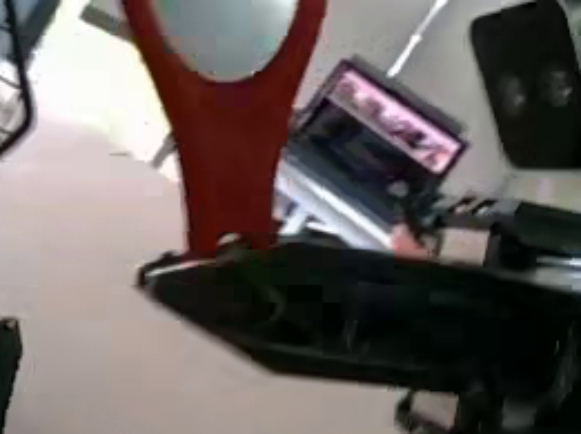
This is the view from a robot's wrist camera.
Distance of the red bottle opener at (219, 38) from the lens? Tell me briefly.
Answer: The red bottle opener at (219, 38) sits 6.7 inches from the camera.
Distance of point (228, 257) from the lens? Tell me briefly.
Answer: Point (228, 257) sits 6.6 inches from the camera.
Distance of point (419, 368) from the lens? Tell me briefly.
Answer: Point (419, 368) sits 7.0 inches from the camera.
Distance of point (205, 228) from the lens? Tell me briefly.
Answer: Point (205, 228) sits 6.7 inches from the camera.
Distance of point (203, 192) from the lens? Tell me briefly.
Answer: Point (203, 192) sits 6.7 inches from the camera.
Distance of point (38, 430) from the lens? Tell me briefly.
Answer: Point (38, 430) sits 9.7 inches from the camera.
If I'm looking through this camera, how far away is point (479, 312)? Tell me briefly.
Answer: Point (479, 312) appears at a camera distance of 7.0 inches.
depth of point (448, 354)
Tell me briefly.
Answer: Point (448, 354) lies at roughly 7.0 inches from the camera.
